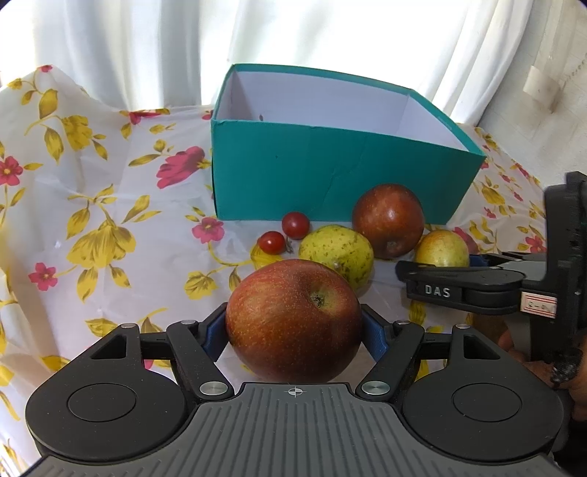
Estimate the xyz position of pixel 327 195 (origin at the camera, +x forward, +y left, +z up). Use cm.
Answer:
(26.4, -3.2, 4.5)

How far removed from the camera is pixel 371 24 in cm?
38.8

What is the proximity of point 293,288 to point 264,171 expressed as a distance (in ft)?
0.496

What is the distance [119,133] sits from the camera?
337 millimetres

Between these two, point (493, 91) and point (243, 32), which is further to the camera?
point (493, 91)

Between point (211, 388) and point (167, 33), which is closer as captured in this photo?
point (211, 388)

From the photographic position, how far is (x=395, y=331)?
0.322 ft

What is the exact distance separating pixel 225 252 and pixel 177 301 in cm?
6.4

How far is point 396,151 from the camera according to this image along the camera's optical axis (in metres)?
0.228

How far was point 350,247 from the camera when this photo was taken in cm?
19.7

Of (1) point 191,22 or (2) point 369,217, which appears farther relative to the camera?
(1) point 191,22

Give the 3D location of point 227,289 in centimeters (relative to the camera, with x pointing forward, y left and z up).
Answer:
(22.4, 5.7, -4.0)

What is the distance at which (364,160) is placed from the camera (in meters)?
0.234

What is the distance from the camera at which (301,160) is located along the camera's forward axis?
0.750 feet

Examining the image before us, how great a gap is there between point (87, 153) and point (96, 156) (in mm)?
14

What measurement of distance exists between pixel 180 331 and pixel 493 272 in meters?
0.196

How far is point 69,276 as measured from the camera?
0.638 feet

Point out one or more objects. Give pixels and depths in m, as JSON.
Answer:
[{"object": "large red apple", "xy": [293, 319], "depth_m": 0.102}]
